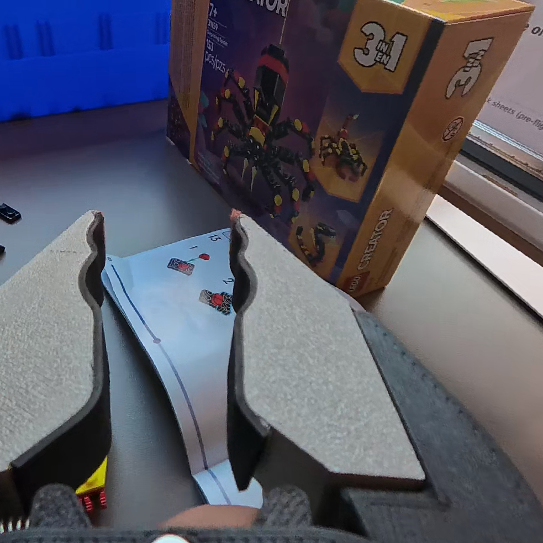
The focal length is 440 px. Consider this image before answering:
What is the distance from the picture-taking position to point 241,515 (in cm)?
16.0

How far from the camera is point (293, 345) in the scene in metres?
0.088

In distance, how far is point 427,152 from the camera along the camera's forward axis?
0.199 m

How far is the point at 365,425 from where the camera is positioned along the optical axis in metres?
0.076

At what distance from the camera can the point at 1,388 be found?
67mm

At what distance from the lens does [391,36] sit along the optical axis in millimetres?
169

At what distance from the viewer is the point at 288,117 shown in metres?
0.223

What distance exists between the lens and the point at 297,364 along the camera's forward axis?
3.33 inches

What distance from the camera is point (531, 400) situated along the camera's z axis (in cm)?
23.6
